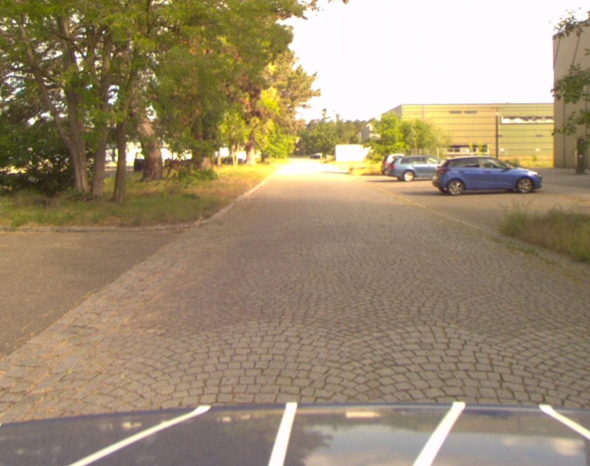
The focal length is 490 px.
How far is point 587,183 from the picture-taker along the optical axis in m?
22.4

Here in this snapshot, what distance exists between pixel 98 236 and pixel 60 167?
4.99 m

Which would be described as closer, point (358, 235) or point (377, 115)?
point (358, 235)

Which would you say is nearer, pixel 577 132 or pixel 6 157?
pixel 577 132

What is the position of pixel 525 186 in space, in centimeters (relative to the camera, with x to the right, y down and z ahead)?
(859, -180, 1855)

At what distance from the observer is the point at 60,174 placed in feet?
45.8

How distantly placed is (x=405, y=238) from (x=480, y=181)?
10.2 m

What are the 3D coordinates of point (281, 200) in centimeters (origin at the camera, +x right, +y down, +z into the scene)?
(-50, -120, 1772)

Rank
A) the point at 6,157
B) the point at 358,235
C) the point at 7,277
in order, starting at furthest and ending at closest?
the point at 6,157 → the point at 358,235 → the point at 7,277

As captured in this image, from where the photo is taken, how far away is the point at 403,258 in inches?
314

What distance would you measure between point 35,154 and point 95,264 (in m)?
6.30

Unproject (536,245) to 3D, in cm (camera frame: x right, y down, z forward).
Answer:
(426, 18, 889)

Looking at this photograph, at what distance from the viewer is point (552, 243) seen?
8.55m

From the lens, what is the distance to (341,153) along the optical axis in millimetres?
75868

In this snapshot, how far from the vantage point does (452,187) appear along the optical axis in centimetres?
1869

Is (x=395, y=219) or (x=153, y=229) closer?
(x=153, y=229)

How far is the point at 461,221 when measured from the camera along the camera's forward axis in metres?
13.0

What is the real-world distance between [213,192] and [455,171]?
910cm

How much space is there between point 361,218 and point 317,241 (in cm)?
348

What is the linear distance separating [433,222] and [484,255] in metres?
4.22

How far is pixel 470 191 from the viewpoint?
61.4 ft

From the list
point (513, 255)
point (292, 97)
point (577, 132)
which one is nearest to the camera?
point (577, 132)

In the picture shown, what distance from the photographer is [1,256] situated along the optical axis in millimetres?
8517
